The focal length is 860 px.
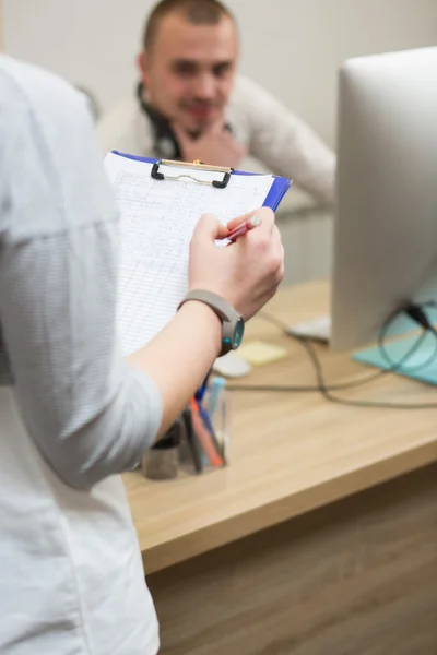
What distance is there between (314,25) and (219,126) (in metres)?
0.96

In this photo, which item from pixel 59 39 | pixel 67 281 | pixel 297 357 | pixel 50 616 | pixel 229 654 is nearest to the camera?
pixel 67 281

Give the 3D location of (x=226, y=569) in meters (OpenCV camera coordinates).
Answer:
(0.01, 0.30, 1.08)

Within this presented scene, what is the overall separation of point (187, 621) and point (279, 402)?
38 centimetres

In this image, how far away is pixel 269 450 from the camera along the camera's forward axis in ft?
3.80

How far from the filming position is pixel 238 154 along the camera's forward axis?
2.30 m

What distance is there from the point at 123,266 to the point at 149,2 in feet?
6.76

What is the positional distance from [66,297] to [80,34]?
7.19ft

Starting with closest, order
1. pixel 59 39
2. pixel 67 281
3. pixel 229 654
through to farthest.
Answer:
pixel 67 281, pixel 229 654, pixel 59 39

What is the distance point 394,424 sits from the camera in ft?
4.08

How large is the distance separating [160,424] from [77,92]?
25 cm

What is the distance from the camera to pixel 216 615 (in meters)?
1.08

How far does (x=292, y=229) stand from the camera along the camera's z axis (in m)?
3.22

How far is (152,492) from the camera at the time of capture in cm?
105

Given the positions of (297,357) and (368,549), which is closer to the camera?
(368,549)

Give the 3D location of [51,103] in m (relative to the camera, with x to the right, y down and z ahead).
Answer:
(-0.11, -0.15, 0.56)

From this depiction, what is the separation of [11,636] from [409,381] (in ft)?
2.90

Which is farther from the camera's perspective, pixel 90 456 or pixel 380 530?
pixel 380 530

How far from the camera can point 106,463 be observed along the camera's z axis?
2.12ft

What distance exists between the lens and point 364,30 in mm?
3182

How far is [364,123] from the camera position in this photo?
1.22 meters

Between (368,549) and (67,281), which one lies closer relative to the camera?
(67,281)

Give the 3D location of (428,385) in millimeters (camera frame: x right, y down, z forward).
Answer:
(339, 94, 1389)
